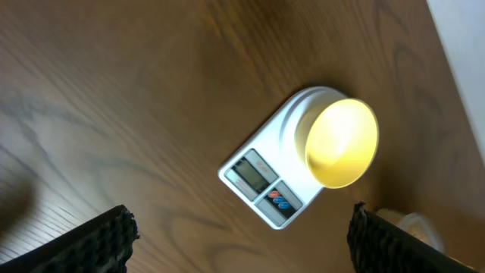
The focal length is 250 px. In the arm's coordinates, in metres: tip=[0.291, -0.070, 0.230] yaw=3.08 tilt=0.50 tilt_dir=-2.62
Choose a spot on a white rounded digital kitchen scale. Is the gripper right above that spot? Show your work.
White rounded digital kitchen scale: at (265, 173)
Going straight down, the gripper lands at: (165, 130)
Offset right in the image ≈ 0.133 m
Offset up in the image ≈ -0.068 m
Image right, in the arm's axes = (cos(yaw), sin(yaw)) = (cos(3.08), sin(3.08)) = (-0.998, 0.062)
Image up, in the arm's axes = (-sin(yaw), cos(yaw)) = (-0.062, -0.998)
Move = offset right * image right + offset up * image up = 0.133 * (-0.998, 0.062) + (-0.068) * (-0.062, -0.998) = (-0.129, 0.076) m
New position = tip + move = (0.291, -0.070) + (-0.129, 0.076) = (0.162, 0.006) m
Length of the move = sqrt((-0.129)^2 + 0.076^2) = 0.150 m
Lined up (within 0.02 m)? 0.150 >= 0.02, so no
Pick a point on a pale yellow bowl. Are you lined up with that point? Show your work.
Pale yellow bowl: at (341, 145)
Going straight down, the gripper lands at: (165, 130)
Offset right in the image ≈ 0.240 m
Offset up in the image ≈ -0.027 m
Image right, in the arm's axes = (cos(yaw), sin(yaw)) = (cos(3.08), sin(3.08)) = (-0.998, 0.062)
Image up, in the arm's axes = (-sin(yaw), cos(yaw)) = (-0.062, -0.998)
Move = offset right * image right + offset up * image up = 0.240 * (-0.998, 0.062) + (-0.027) * (-0.062, -0.998) = (-0.238, 0.042) m
New position = tip + move = (0.291, -0.070) + (-0.238, 0.042) = (0.053, -0.028) m
Length of the move = sqrt((-0.238)^2 + 0.042^2) = 0.242 m
Lined up (within 0.02 m)? 0.242 >= 0.02, so no
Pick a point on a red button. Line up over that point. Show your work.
Red button: at (273, 194)
Going straight down, the gripper lands at: (165, 130)
Offset right in the image ≈ 0.150 m
Offset up in the image ≈ -0.104 m
Image right, in the arm's axes = (cos(yaw), sin(yaw)) = (cos(3.08), sin(3.08)) = (-0.998, 0.062)
Image up, in the arm's axes = (-sin(yaw), cos(yaw)) = (-0.062, -0.998)
Move = offset right * image right + offset up * image up = 0.150 * (-0.998, 0.062) + (-0.104) * (-0.062, -0.998) = (-0.143, 0.113) m
New position = tip + move = (0.291, -0.070) + (-0.143, 0.113) = (0.148, 0.043) m
Length of the move = sqrt((-0.143)^2 + 0.113^2) = 0.182 m
Already lined up (within 0.02 m)? 0.182 >= 0.02, so no
